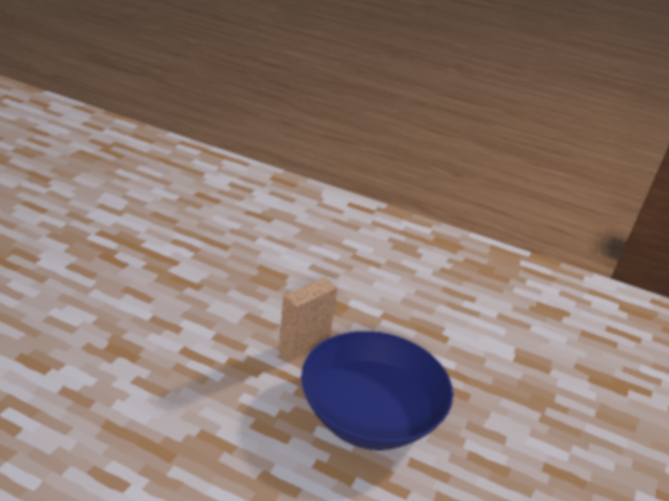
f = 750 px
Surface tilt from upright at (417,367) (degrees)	29
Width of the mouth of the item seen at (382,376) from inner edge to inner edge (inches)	4
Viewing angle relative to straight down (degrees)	55
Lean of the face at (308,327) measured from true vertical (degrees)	0
